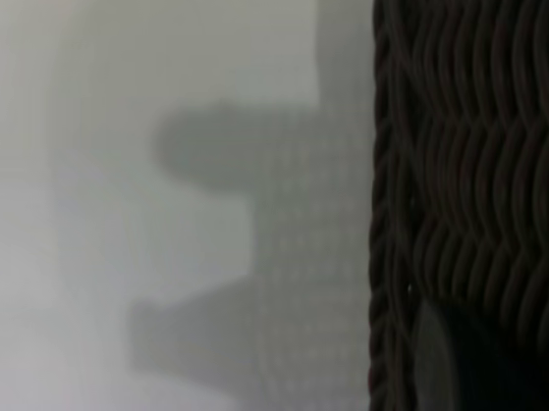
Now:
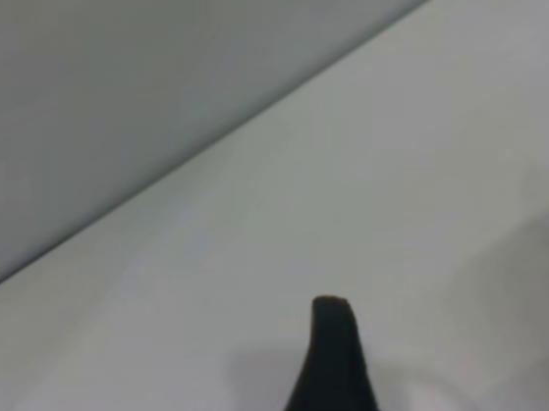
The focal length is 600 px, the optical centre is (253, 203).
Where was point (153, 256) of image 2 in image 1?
out of view
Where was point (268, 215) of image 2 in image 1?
out of view
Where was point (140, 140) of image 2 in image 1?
out of view
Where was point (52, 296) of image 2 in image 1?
out of view
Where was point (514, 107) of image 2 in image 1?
out of view
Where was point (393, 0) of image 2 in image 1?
out of view
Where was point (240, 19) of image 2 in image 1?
out of view
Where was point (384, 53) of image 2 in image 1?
out of view
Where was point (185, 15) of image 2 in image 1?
out of view
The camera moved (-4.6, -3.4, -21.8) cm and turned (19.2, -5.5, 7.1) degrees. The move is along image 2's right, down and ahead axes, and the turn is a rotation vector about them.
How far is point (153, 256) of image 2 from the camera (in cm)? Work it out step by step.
In image 1: out of view, so can't triangulate
Depth ~ 48.1 cm
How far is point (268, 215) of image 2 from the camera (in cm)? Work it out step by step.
In image 1: out of view, so can't triangulate
Depth ~ 47.7 cm
